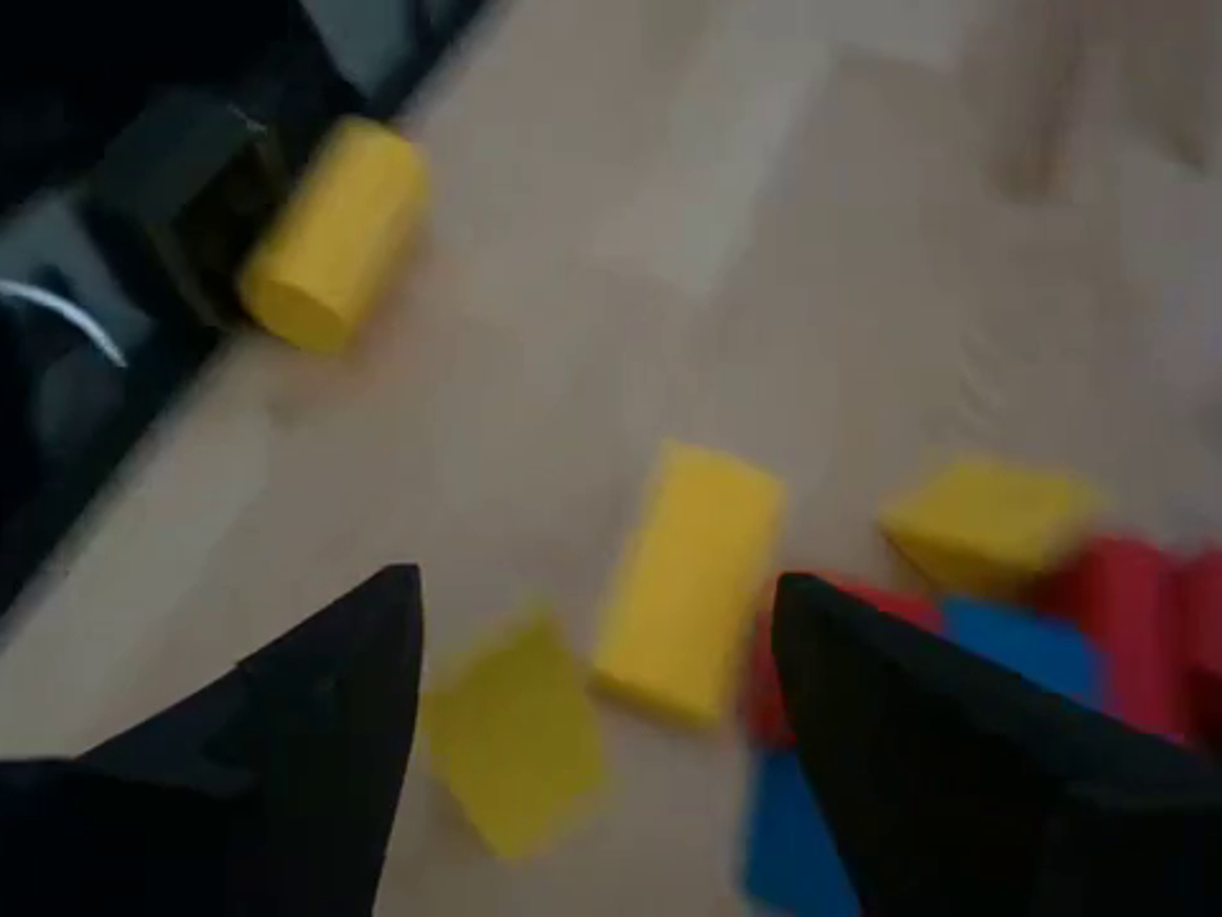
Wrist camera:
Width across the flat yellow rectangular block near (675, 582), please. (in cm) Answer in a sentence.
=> Measured across, the flat yellow rectangular block near (675, 582) comes to 3.1 cm.
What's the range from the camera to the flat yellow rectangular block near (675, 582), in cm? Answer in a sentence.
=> The z-distance from the camera to the flat yellow rectangular block near (675, 582) is 18.4 cm.
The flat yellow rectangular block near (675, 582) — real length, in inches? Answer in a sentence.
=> In real life, the flat yellow rectangular block near (675, 582) is about 2.5 in long.
